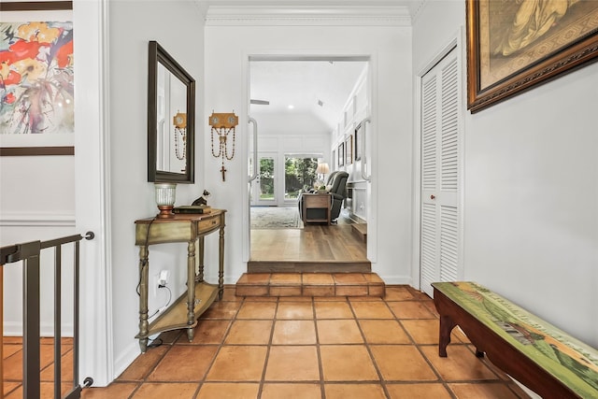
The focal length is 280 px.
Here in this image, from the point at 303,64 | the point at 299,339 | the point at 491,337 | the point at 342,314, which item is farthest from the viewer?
the point at 303,64

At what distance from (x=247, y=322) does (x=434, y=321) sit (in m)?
1.39

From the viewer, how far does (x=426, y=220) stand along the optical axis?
2.56 m

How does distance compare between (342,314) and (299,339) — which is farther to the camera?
(342,314)

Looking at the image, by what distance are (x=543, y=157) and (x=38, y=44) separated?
294 centimetres

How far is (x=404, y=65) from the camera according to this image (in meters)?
2.79

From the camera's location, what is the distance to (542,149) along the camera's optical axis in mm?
1279

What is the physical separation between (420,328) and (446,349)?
0.29 m

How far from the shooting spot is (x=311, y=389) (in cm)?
139

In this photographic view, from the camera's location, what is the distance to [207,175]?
9.28ft

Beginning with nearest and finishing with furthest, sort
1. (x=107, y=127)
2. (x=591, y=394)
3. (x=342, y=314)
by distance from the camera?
(x=591, y=394)
(x=107, y=127)
(x=342, y=314)

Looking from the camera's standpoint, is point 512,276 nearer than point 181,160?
Yes

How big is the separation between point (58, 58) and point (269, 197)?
27.7ft

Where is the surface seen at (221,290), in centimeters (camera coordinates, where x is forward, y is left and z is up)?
(250, 69, -81)

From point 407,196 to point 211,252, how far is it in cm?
204

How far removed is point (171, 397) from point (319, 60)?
9.73ft

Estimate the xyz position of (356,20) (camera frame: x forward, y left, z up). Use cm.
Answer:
(277, -57, 177)

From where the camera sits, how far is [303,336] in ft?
6.14

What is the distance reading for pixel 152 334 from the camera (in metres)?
1.75

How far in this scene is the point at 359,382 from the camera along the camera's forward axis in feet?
4.70

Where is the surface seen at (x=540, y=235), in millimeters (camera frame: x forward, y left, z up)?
(1291, -1112, -168)

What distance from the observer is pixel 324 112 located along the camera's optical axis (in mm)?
8219

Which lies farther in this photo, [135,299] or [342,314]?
[342,314]
